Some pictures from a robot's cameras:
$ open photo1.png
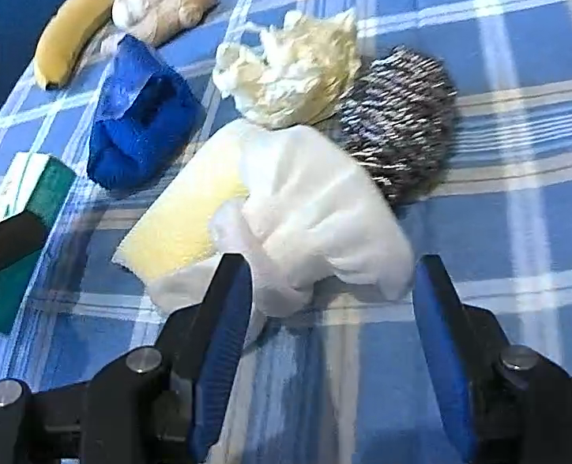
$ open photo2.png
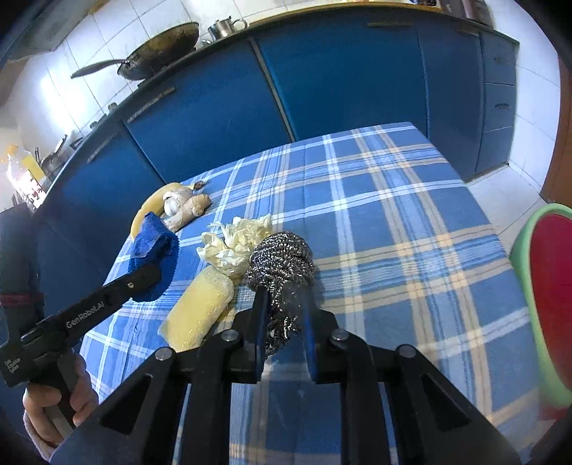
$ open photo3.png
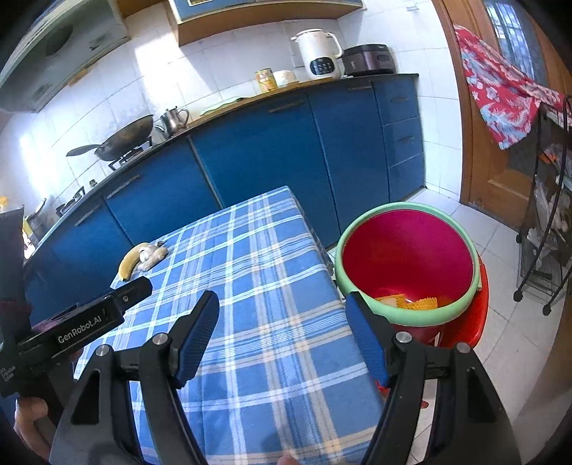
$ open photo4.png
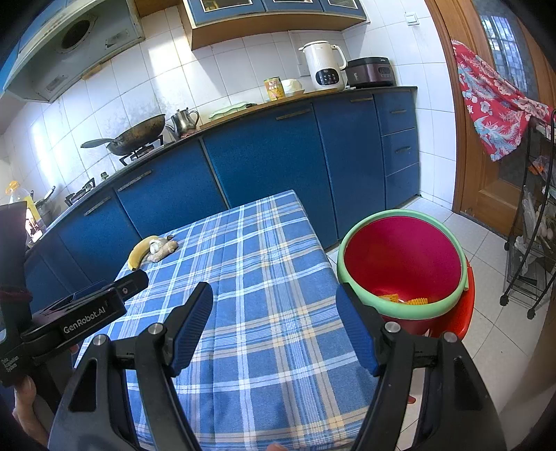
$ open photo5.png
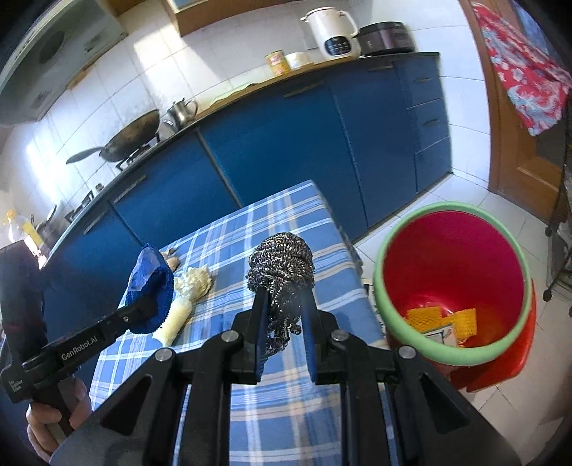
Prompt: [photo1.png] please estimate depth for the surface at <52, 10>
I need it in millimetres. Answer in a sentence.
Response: The surface at <52, 10> has a depth from the camera of 580 mm.

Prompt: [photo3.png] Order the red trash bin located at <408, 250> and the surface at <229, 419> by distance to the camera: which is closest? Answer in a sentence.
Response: In the comparison between the red trash bin located at <408, 250> and the surface at <229, 419>, the closer to the camera is the surface at <229, 419>.

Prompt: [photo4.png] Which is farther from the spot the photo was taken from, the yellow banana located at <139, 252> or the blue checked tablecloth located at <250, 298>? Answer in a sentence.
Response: Of the two, the yellow banana located at <139, 252> and the blue checked tablecloth located at <250, 298>, the farther is the yellow banana.

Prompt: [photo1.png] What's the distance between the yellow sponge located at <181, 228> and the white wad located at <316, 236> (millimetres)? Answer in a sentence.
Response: In the real scene, the yellow sponge located at <181, 228> and the white wad located at <316, 236> are separated by 64 mm, point to point.

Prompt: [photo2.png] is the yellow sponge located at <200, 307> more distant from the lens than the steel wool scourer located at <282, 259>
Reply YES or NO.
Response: YES

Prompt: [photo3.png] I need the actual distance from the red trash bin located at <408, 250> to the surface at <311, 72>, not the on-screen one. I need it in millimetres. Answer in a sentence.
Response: A string stretched from the red trash bin located at <408, 250> to the surface at <311, 72> would measure 928 mm.

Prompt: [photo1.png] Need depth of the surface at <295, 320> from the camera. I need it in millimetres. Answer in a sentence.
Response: Seen from the camera, the surface at <295, 320> lies at a depth of 178 mm.

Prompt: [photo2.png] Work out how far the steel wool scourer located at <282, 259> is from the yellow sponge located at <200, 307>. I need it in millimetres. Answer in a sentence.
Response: Going straight from the steel wool scourer located at <282, 259> to the yellow sponge located at <200, 307> covers 89 mm.

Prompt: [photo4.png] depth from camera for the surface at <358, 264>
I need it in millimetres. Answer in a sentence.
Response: The surface at <358, 264> appears at a camera distance of 434 mm.

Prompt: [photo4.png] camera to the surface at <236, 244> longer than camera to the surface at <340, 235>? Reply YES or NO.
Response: NO

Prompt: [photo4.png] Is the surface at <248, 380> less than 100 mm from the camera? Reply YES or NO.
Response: NO

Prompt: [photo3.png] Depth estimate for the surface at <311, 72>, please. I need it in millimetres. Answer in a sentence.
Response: The surface at <311, 72> appears at a camera distance of 831 mm.

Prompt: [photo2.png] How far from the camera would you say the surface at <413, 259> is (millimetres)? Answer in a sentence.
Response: Measured from the camera, the surface at <413, 259> is 151 mm away.

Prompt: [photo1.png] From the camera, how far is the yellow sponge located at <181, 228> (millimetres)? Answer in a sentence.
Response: The yellow sponge located at <181, 228> appears at a camera distance of 189 mm.

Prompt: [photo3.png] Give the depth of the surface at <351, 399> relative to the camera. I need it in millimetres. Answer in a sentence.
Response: The estimated depth of the surface at <351, 399> from the camera is 152 mm.

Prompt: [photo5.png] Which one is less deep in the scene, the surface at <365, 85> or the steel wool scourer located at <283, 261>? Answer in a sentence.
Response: In the comparison between the surface at <365, 85> and the steel wool scourer located at <283, 261>, the closer to the camera is the steel wool scourer located at <283, 261>.

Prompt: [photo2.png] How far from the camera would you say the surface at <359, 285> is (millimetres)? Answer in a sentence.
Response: The surface at <359, 285> appears at a camera distance of 156 mm.

